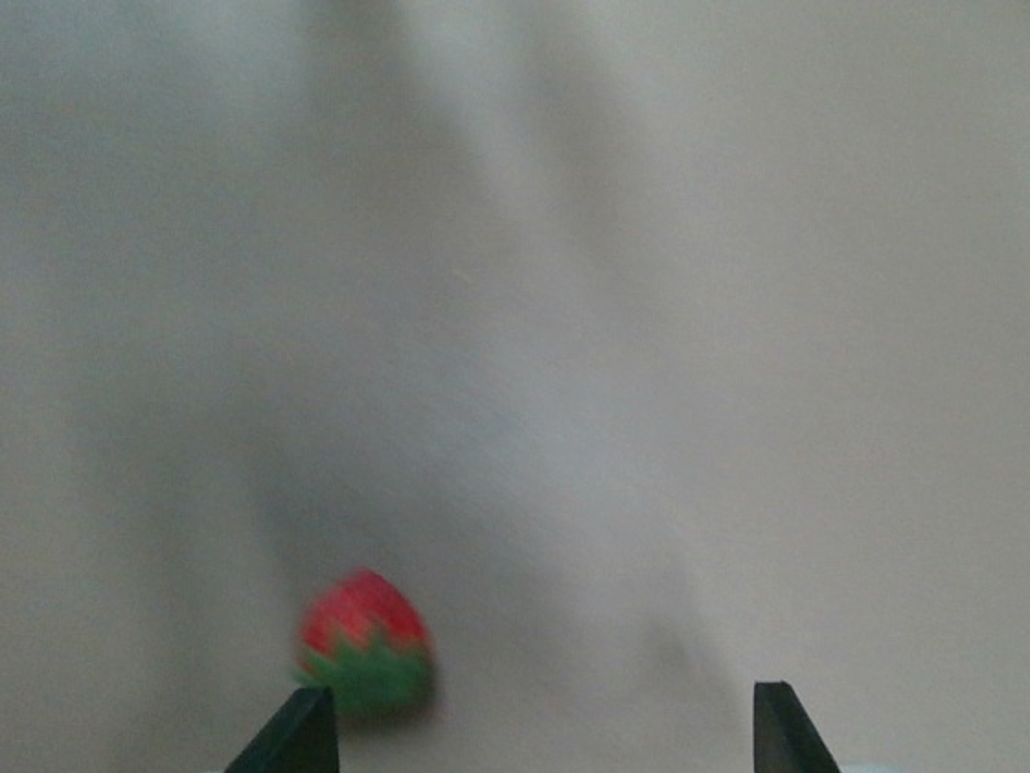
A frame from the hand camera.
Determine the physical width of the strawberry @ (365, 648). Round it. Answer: 3 cm
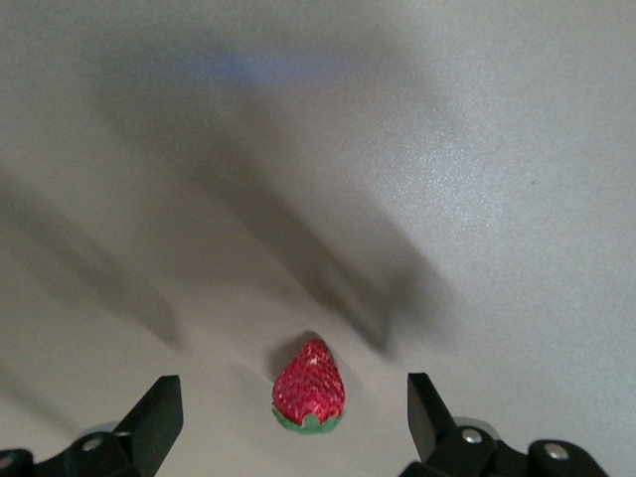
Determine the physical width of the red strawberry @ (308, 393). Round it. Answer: 3 cm
